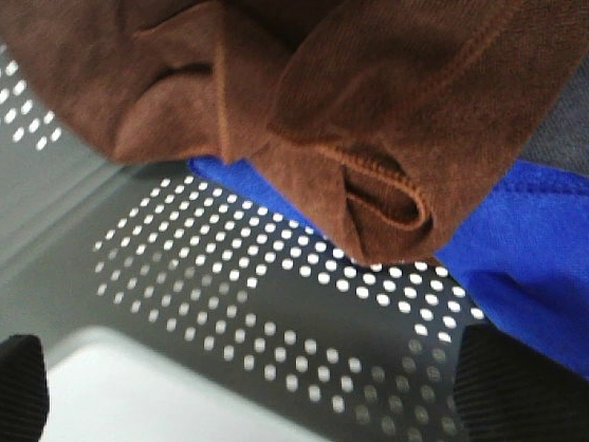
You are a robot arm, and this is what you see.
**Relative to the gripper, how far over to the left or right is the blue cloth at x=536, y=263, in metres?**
0.124 metres right, roughly.

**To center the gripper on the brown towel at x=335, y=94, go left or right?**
Easy: right.

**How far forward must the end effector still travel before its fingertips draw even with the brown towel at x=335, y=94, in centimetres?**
About 7.9 centimetres.

